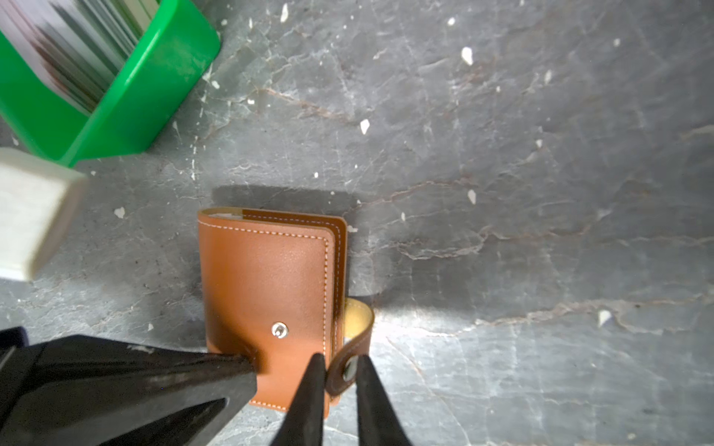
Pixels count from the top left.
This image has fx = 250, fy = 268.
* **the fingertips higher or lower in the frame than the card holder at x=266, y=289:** lower
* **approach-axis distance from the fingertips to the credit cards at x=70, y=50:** 0.048 meters
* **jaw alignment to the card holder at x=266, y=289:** 0.035 meters to the left, 0.007 meters up
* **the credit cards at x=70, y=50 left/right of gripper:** left
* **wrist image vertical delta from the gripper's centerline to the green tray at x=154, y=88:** 0.088 meters up
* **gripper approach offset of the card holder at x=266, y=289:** 0.033 meters
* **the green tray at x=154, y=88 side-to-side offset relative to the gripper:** 0.081 meters to the left
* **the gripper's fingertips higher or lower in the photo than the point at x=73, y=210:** lower
